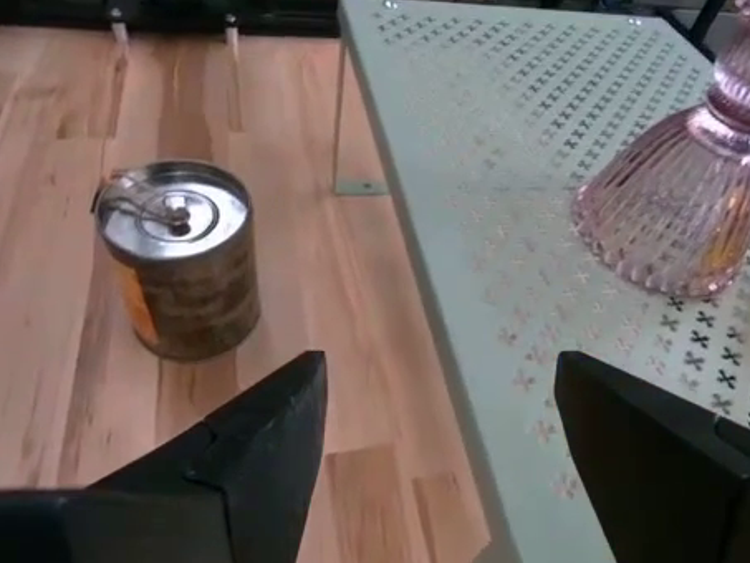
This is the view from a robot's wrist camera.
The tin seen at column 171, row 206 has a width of 67 mm.
